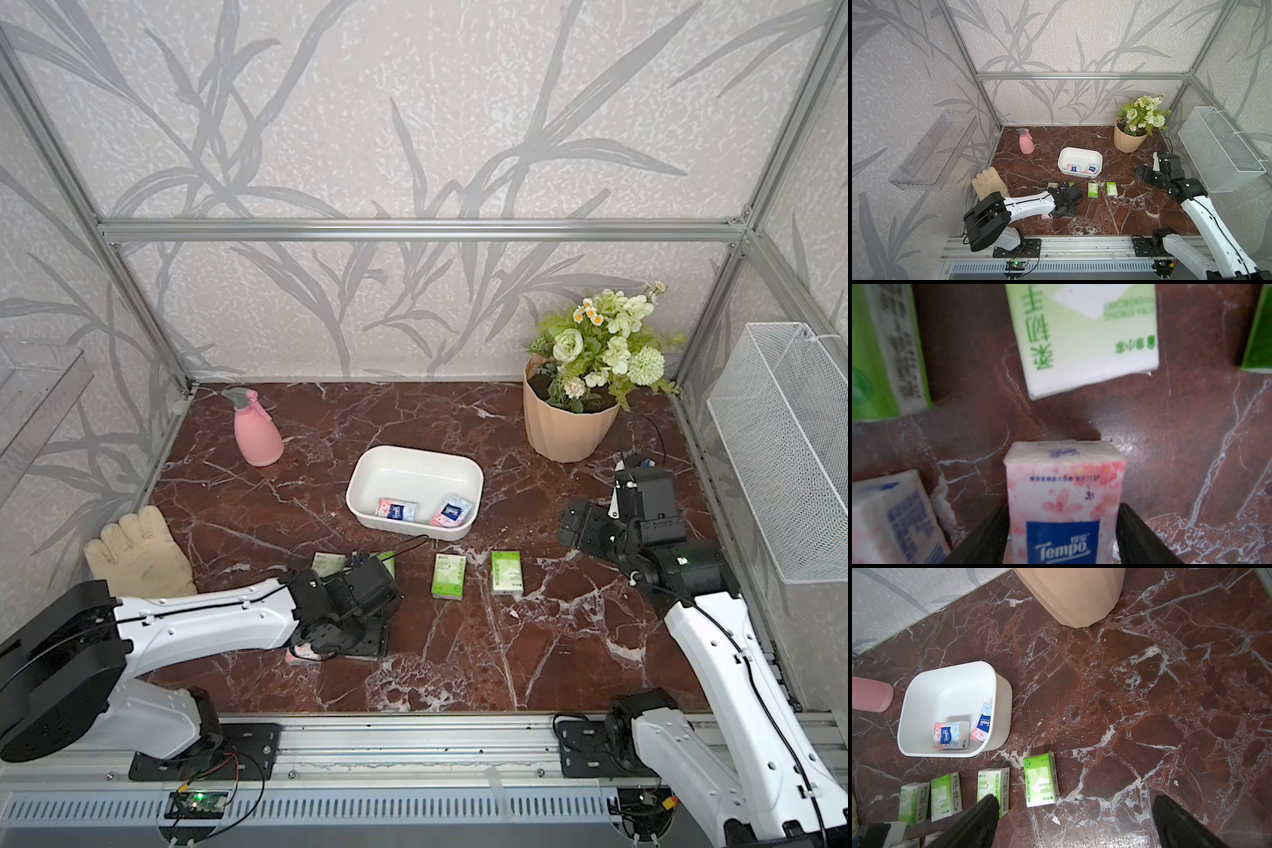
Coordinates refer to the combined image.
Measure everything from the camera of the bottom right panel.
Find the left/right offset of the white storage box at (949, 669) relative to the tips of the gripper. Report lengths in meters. 0.258 to the left
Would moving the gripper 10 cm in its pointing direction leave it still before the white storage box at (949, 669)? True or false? true
